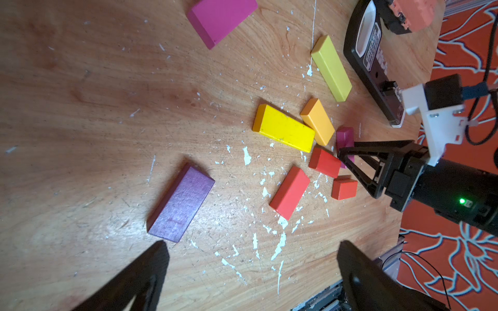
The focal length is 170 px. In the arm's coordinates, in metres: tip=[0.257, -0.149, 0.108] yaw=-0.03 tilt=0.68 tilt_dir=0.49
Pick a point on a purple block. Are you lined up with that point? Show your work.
Purple block: at (180, 204)
Spot straight below the gripper: (202, 199)
Offset right in the picture ≈ -0.019 m
Offset up in the picture ≈ 0.000 m
Picture right, in the arm's axes = (cos(yaw), sin(yaw)) = (cos(-0.03), sin(-0.03)) = (1.000, -0.030)
Picture up, in the arm's axes = (-sin(yaw), cos(yaw)) = (0.030, 1.000)
Move = offset right × picture right + offset up × picture up = -0.019 × (1.000, -0.030) + 0.000 × (0.030, 1.000) = (-0.019, 0.001) m
Goal = tip + move = (0.257, -0.149) + (-0.019, 0.001) = (0.238, -0.148) m
Length of the move = √((-0.019)² + 0.001²) = 0.019 m
Lined up (within 0.02 m)? 0.019 < 0.02, so yes
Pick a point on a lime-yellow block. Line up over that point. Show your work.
Lime-yellow block: at (331, 68)
Spot straight below the gripper: (202, 199)
Offset right in the picture ≈ 0.182 m
Offset up in the picture ≈ 0.132 m
Picture right, in the arm's axes = (cos(yaw), sin(yaw)) = (cos(-0.03), sin(-0.03)) = (1.000, -0.030)
Picture up, in the arm's axes = (-sin(yaw), cos(yaw)) = (0.030, 1.000)
Move = offset right × picture right + offset up × picture up = 0.182 × (1.000, -0.030) + 0.132 × (0.030, 1.000) = (0.186, 0.127) m
Goal = tip + move = (0.257, -0.149) + (0.186, 0.127) = (0.443, -0.022) m
Length of the move = √(0.186² + 0.127²) = 0.225 m
Lined up before moving (within 0.02 m)? 0.225 ≥ 0.02, so no
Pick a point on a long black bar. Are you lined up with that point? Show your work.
Long black bar: at (369, 67)
Spot straight below the gripper: (202, 199)
Offset right in the picture ≈ 0.289 m
Offset up in the picture ≈ 0.150 m
Picture right, in the arm's axes = (cos(yaw), sin(yaw)) = (cos(-0.03), sin(-0.03)) = (1.000, -0.030)
Picture up, in the arm's axes = (-sin(yaw), cos(yaw)) = (0.030, 1.000)
Move = offset right × picture right + offset up × picture up = 0.289 × (1.000, -0.030) + 0.150 × (0.030, 1.000) = (0.293, 0.141) m
Goal = tip + move = (0.257, -0.149) + (0.293, 0.141) = (0.550, -0.008) m
Length of the move = √(0.293² + 0.141²) = 0.325 m
Lined up (within 0.02 m)? 0.325 ≥ 0.02, so no
